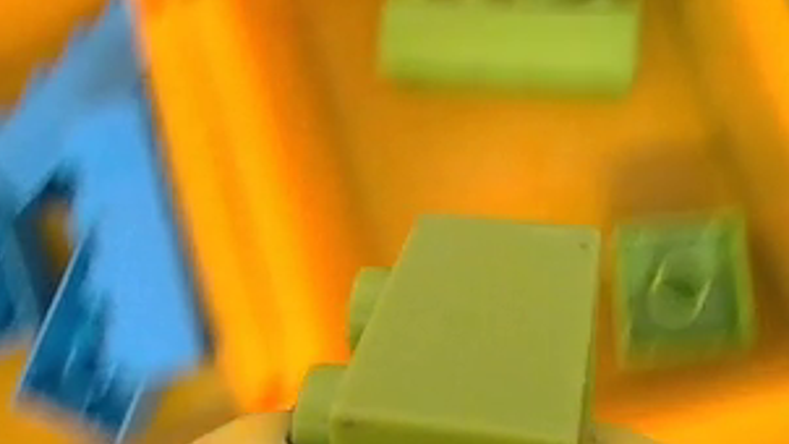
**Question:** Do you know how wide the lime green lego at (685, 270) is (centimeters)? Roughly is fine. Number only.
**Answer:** 3

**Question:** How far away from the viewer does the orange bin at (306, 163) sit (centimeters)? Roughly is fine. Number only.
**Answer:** 23

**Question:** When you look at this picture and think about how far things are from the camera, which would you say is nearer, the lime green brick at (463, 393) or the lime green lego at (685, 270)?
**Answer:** lime green brick

